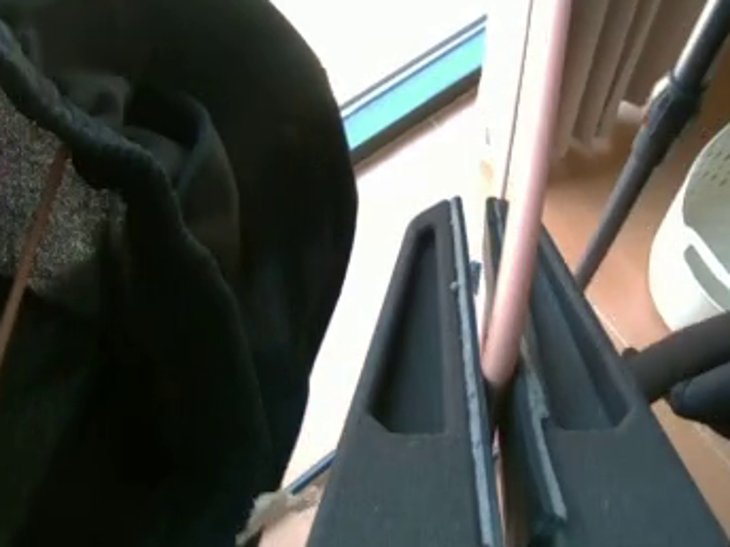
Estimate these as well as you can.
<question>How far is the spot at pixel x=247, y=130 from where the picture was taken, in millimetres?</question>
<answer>Estimated at 397 millimetres.</answer>
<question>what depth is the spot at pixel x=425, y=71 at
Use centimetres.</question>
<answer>I'd say 135 centimetres.</answer>
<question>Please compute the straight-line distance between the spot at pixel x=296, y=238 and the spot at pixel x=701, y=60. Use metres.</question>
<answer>That's roughly 0.27 metres.</answer>
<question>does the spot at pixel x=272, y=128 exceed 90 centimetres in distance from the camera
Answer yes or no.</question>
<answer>no</answer>
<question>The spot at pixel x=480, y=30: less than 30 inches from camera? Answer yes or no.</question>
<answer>no</answer>
